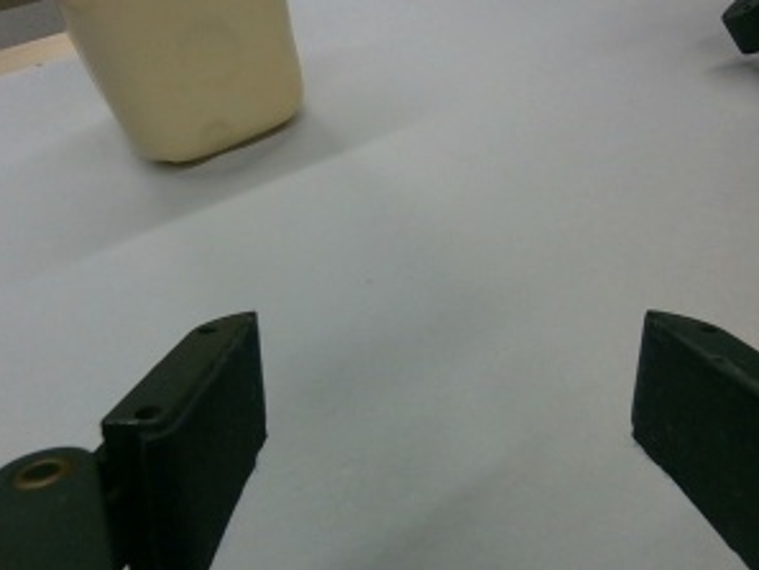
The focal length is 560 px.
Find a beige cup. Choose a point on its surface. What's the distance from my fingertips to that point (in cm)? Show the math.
Where the fingertips would meet: pixel (450, 344), depth ≈ 11.4 cm
Beige cup: pixel (190, 60), depth ≈ 21.5 cm
Ahead = object depth - fingertip depth = 21.5 - 11.4 = 10.1 cm
Right of the fingertips ≈ -9.2 cm
Down from the fingertips ≈ -10.4 cm
Straight-line distance = √(ahead² + right² + down²) = √(10.1² + (-9.2)² + (-10.4)²) = 17.2 cm
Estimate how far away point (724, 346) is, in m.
0.083
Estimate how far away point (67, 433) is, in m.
0.168
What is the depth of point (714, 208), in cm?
21.4
